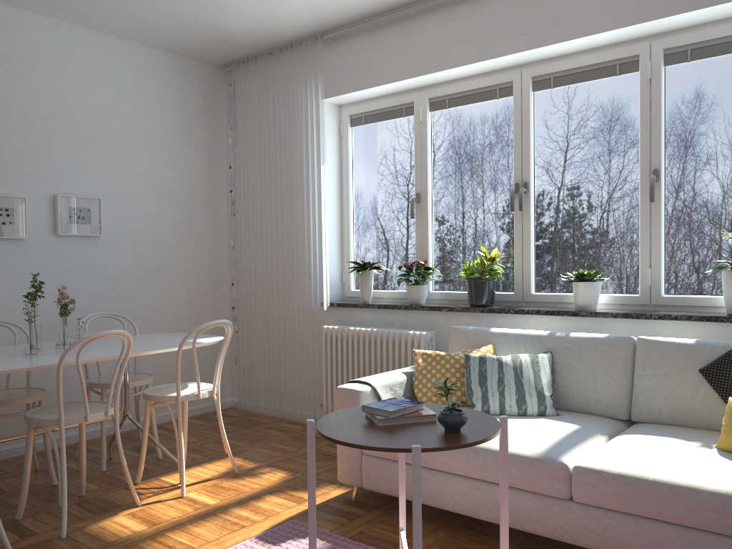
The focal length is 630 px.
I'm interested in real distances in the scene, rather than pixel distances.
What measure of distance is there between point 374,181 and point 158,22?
6.12ft

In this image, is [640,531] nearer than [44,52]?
Yes

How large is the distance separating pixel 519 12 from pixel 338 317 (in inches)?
92.6

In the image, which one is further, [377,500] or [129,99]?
[129,99]

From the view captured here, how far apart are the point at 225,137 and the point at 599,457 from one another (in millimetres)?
4111

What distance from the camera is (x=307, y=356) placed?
482 centimetres

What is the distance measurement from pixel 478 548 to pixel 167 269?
3317mm

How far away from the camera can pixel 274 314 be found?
5.01 meters

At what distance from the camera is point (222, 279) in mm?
5410

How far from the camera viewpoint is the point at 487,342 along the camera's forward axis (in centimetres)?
353

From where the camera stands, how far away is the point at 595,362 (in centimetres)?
313

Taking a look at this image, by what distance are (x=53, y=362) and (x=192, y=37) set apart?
2801 mm

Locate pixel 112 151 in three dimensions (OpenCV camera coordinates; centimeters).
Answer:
(-185, -98, 462)

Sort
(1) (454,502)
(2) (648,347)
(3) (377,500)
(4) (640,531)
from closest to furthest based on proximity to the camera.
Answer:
(4) (640,531) < (1) (454,502) < (2) (648,347) < (3) (377,500)

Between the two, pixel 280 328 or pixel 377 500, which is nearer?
pixel 377 500

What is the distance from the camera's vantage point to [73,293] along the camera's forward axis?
4.41 meters

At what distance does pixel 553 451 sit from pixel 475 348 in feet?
3.44

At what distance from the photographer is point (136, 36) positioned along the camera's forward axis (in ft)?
15.3

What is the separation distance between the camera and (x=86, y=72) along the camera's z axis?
4464mm

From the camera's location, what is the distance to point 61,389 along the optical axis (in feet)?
9.48

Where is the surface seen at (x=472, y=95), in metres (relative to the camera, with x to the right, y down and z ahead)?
(0.70, -1.26, 4.21)

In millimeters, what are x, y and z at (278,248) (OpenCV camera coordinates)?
(-684, -290, 4949)

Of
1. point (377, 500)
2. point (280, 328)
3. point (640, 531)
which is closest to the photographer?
point (640, 531)
